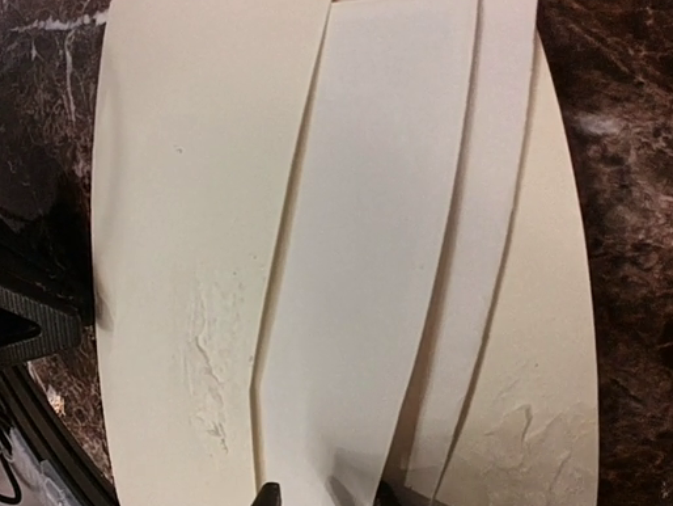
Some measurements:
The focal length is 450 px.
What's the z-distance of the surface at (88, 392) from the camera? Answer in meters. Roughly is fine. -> 0.17 m
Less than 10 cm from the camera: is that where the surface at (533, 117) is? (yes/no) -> yes
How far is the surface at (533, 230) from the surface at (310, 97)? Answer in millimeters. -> 53 mm
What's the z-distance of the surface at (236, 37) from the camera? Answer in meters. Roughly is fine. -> 0.10 m
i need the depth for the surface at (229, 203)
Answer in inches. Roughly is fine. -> 4 in
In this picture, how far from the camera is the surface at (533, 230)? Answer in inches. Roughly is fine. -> 3 in
